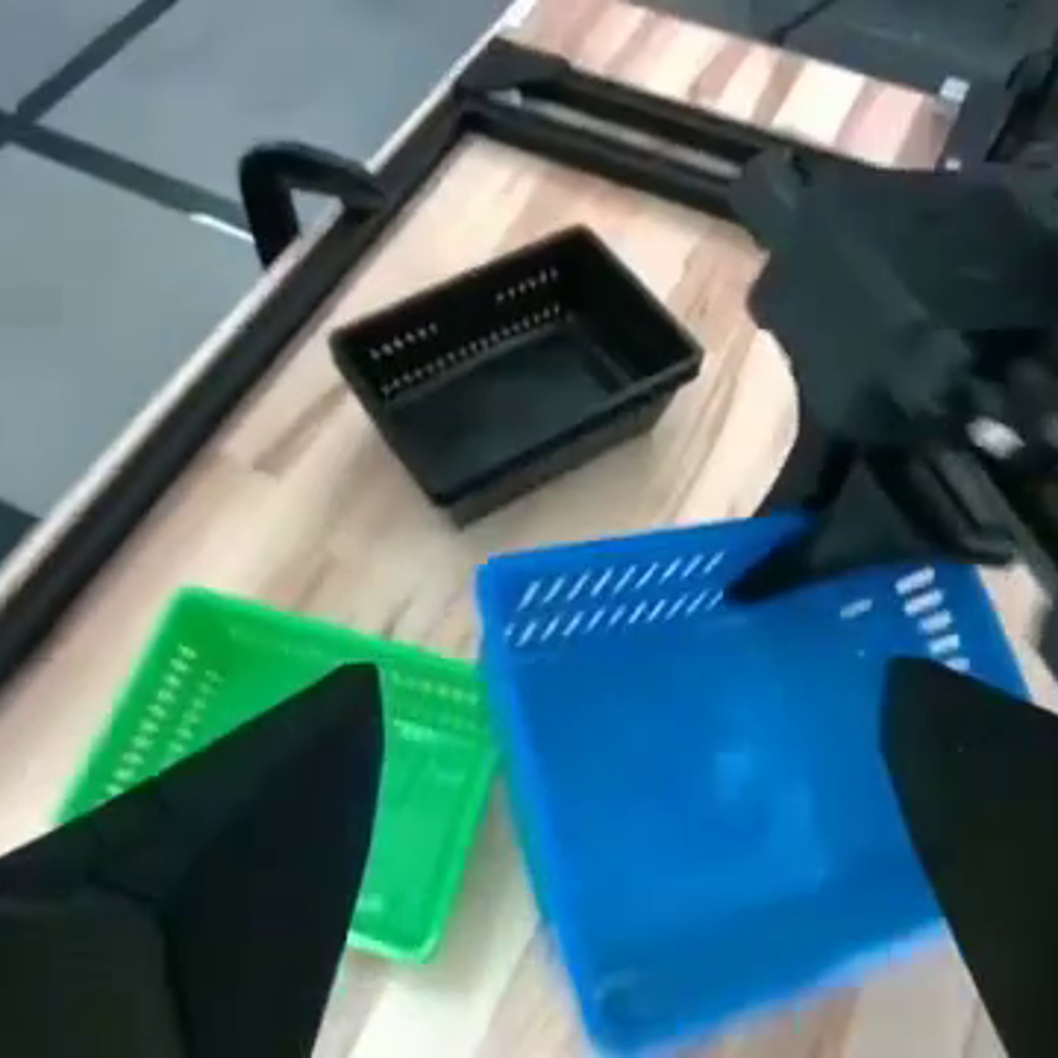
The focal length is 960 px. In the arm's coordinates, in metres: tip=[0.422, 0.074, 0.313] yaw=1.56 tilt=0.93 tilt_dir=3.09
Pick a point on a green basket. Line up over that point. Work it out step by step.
Green basket: at (236, 650)
Where the gripper would land: (535, 1025)
Offset right in the image ≈ -0.138 m
Offset up in the image ≈ 0.149 m
Image right, in the arm's axes = (cos(yaw), sin(yaw)) = (cos(1.56), sin(1.56)) = (0.011, 1.000)
Image up, in the arm's axes = (-sin(yaw), cos(yaw)) = (-1.000, 0.011)
Move = offset right · image right + offset up · image up = -0.138 · (0.011, 1.000) + 0.149 · (-1.000, 0.011) = (-0.151, -0.136) m
Goal = tip + move = (0.422, 0.074) + (-0.151, -0.136) = (0.271, -0.062) m
Length of the move = √((-0.151)² + (-0.136)²) = 0.203 m
Lined up to begin with (within 0.02 m)? 0.203 ≥ 0.02, so no
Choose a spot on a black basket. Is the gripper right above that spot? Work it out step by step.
Black basket: at (524, 365)
Where the gripper would land: (535, 1025)
Offset right in the image ≈ -0.009 m
Offset up in the image ≈ 0.331 m
Image right, in the arm's axes = (cos(yaw), sin(yaw)) = (cos(1.56), sin(1.56)) = (0.011, 1.000)
Image up, in the arm's axes = (-sin(yaw), cos(yaw)) = (-1.000, 0.011)
Move = offset right · image right + offset up · image up = -0.009 · (0.011, 1.000) + 0.331 · (-1.000, 0.011) = (-0.331, -0.005) m
Goal = tip + move = (0.422, 0.074) + (-0.331, -0.005) = (0.091, 0.069) m
Length of the move = √((-0.331)² + (-0.005)²) = 0.331 m
Lined up (within 0.02 m)? 0.331 ≥ 0.02, so no
